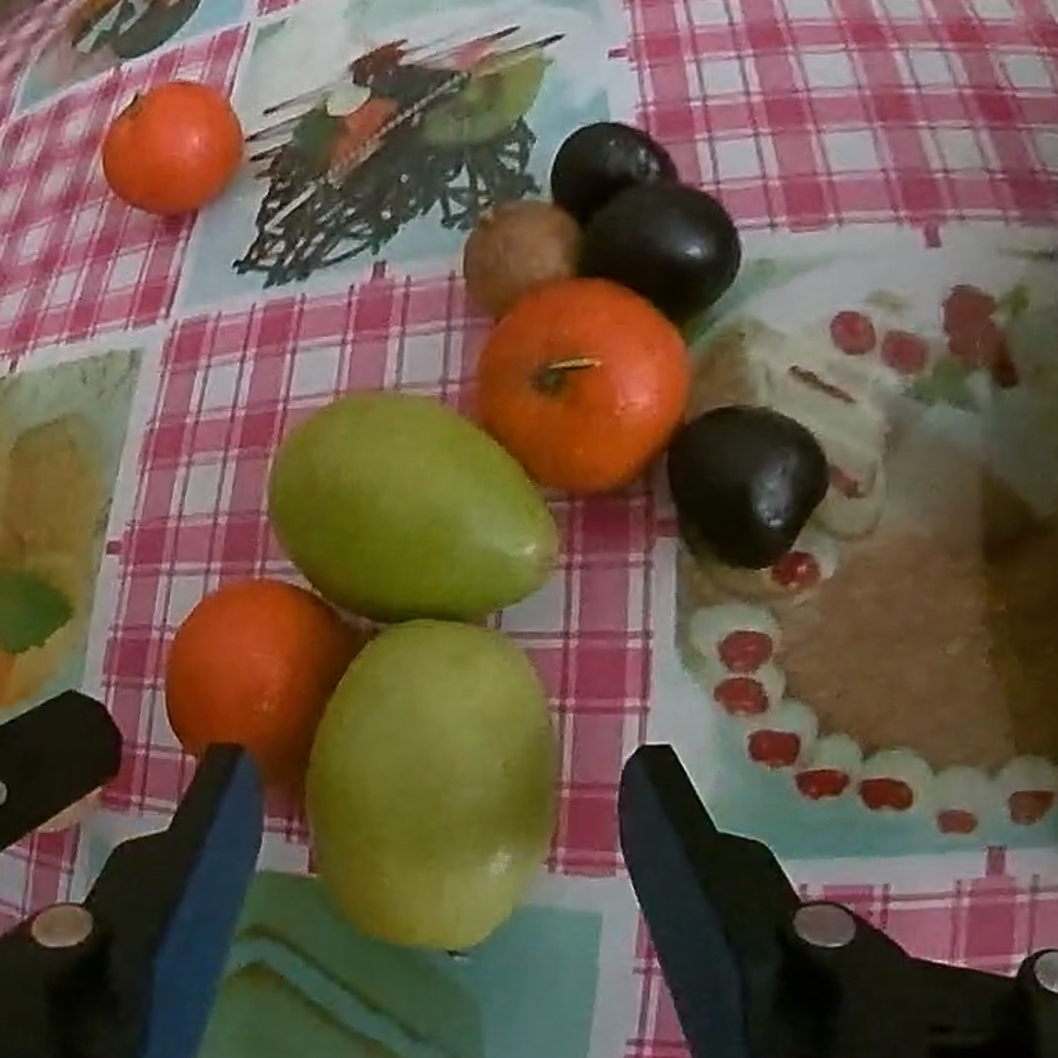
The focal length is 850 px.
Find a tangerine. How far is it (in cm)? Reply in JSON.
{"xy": [578, 373], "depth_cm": 13.0}
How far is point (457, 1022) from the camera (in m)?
0.132
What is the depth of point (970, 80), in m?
0.144
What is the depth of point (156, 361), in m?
0.206
